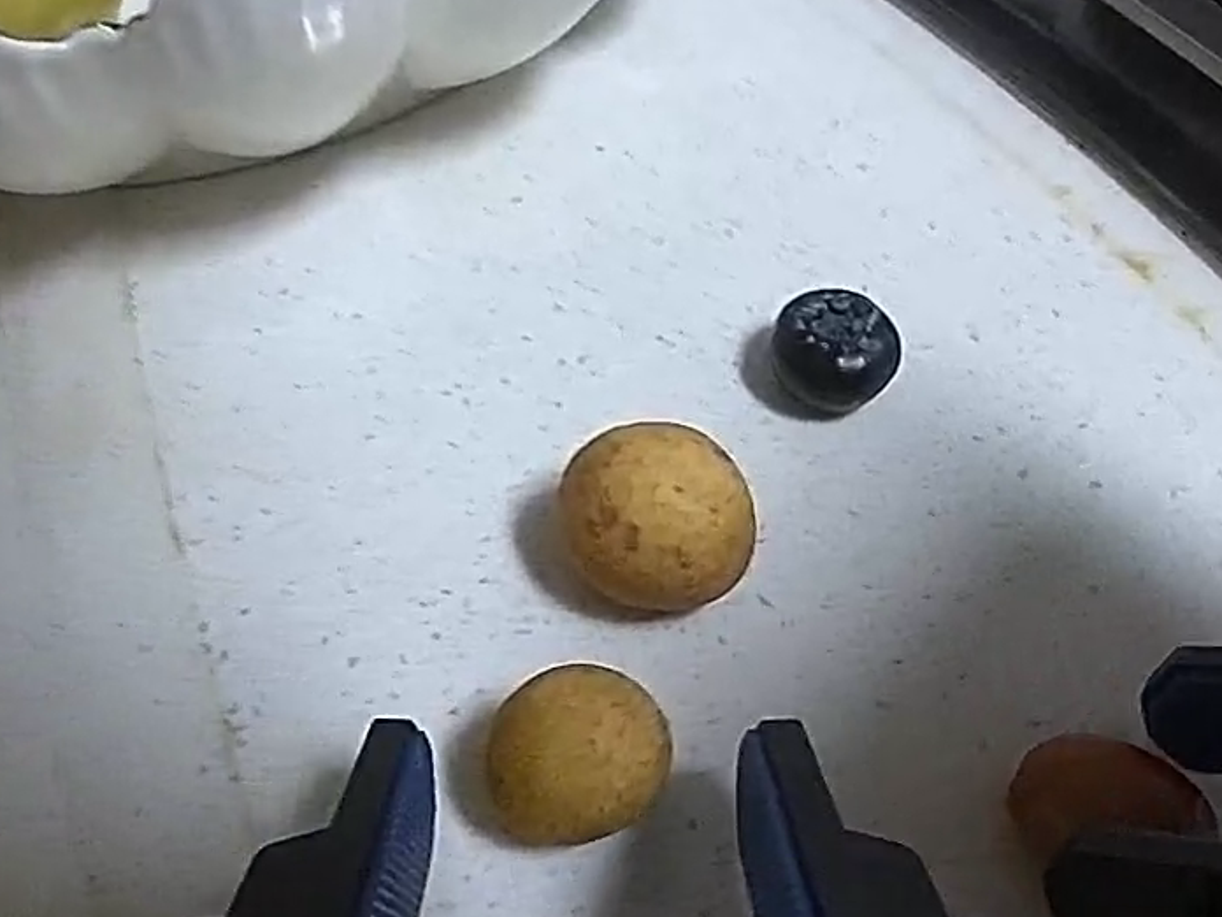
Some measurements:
Prompt: the move from the white scalloped bowl at pixel (267, 28) to the blueberry at pixel (834, 346) in camera left/right, up/down, forward/back? I need it in centimeters. Roughly is fine. Use signs: + is left and up and forward. Answer in JSON.
Response: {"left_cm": -9, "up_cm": -5, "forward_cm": 1}

Prompt: So the gripper opens to 0.96 cm. Is the blueberry at pixel (834, 346) narrow enough for it? Answer in JSON.
Response: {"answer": false}

